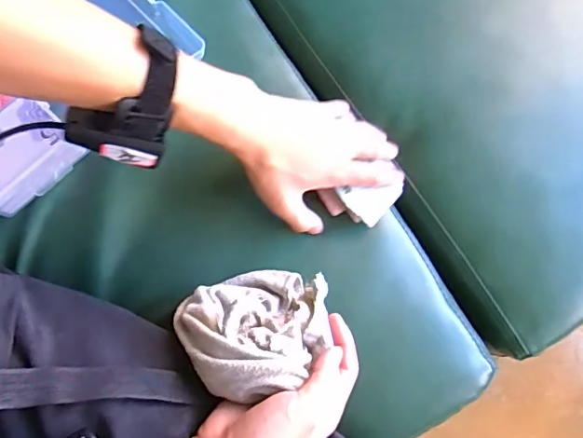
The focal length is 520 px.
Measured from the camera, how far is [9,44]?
270mm

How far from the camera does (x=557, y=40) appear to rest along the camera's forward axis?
51.1 cm

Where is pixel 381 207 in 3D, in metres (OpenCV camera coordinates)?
(0.079, -0.010, 0.455)

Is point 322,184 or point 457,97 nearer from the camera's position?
point 322,184

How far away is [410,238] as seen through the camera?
0.47m

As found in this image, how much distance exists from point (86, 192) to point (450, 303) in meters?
0.34

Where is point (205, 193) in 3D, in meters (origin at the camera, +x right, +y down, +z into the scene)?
(-0.078, -0.023, 0.474)

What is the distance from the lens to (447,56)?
1.643 feet

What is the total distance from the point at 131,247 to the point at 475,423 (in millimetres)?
798

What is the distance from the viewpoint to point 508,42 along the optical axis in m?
0.51

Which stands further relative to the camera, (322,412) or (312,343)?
(312,343)

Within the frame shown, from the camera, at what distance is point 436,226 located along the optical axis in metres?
0.47

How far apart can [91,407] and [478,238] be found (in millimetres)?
337

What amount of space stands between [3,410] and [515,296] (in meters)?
0.40

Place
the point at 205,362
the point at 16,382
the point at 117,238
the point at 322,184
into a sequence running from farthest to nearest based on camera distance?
the point at 117,238
the point at 322,184
the point at 205,362
the point at 16,382

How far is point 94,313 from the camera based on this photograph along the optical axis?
38.8cm

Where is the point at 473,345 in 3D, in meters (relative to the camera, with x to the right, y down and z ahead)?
(0.157, 0.109, 0.450)

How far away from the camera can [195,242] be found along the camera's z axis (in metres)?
0.47

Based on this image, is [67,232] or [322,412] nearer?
[322,412]

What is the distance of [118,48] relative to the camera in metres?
0.31

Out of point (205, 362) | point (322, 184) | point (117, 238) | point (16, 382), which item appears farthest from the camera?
point (117, 238)

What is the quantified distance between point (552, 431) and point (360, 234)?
0.78 m

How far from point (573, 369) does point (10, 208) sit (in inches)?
39.51
